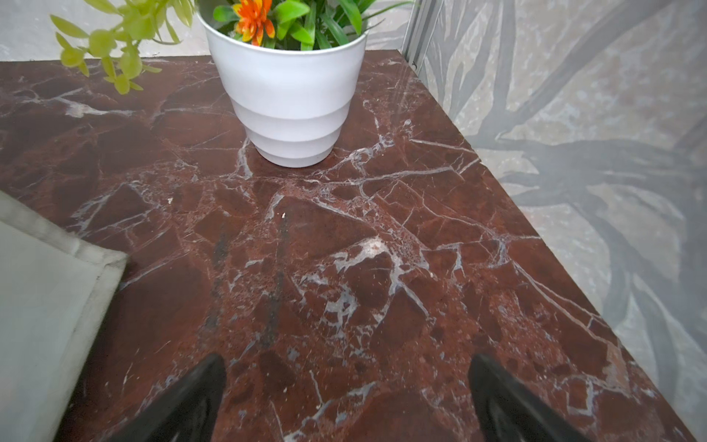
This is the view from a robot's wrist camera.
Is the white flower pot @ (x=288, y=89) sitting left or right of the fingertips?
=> Left
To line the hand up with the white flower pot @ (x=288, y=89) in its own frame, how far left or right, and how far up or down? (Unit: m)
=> Left by 0.042 m / up by 0.088 m
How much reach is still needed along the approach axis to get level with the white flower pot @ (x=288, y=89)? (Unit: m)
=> 0.136 m
